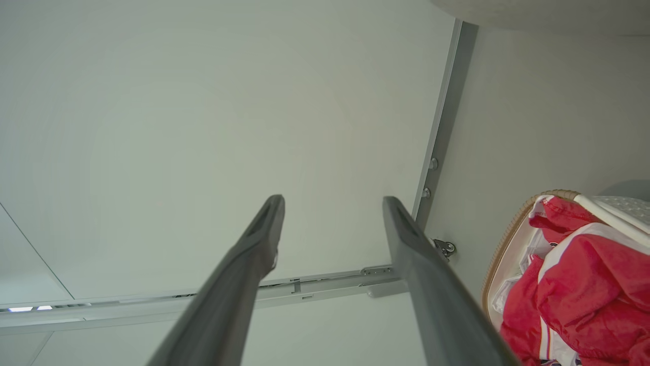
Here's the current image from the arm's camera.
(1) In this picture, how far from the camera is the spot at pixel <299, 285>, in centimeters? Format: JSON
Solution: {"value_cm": 90.6}
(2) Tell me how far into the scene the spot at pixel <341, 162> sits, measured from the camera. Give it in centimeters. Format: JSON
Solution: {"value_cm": 71.4}
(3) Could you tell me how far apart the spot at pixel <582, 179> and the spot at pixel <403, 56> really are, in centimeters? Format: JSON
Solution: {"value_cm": 43.0}
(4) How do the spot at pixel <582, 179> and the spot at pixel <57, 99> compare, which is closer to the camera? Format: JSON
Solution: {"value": "spot at pixel <582, 179>"}
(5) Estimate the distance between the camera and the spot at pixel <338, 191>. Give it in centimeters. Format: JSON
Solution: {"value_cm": 75.9}
